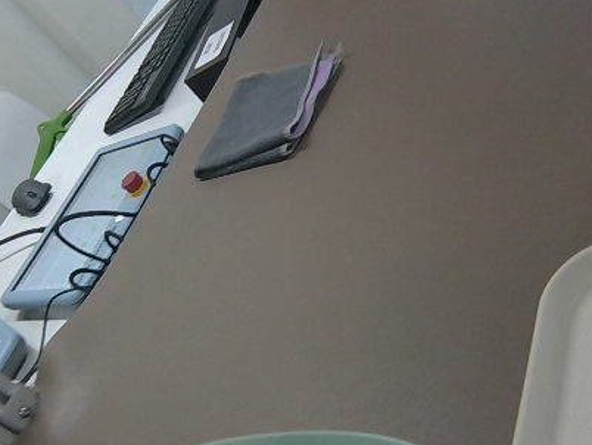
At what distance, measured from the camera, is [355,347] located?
0.41 m

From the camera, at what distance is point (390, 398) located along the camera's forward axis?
36.5cm

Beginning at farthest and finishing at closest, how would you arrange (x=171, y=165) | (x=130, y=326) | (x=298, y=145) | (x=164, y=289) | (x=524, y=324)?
(x=171, y=165)
(x=298, y=145)
(x=164, y=289)
(x=130, y=326)
(x=524, y=324)

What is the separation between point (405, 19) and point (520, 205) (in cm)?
30.2

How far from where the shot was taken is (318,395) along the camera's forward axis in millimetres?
378

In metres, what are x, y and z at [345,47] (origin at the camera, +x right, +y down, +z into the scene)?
(0.049, -0.174, 0.699)

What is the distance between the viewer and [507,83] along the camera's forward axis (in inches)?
19.23

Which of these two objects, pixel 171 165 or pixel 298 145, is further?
pixel 171 165

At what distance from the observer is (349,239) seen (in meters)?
0.51

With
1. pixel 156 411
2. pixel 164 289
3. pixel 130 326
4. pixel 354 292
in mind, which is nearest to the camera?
pixel 156 411

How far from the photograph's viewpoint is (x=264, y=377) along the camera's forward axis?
0.40m

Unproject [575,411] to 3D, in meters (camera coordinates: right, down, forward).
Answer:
(0.123, 0.084, 0.309)

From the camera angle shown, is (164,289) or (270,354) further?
(164,289)

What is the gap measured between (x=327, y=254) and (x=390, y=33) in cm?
26.1

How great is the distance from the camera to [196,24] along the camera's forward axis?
1118mm

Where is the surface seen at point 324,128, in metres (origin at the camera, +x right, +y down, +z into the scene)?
(0.025, -0.084, 0.626)

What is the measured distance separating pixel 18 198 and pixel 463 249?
0.75 metres

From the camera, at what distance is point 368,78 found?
63.0 cm

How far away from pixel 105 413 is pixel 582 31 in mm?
392

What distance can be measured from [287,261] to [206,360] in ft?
0.37

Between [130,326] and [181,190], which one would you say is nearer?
[130,326]

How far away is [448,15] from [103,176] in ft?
1.63

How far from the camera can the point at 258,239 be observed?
1.822ft
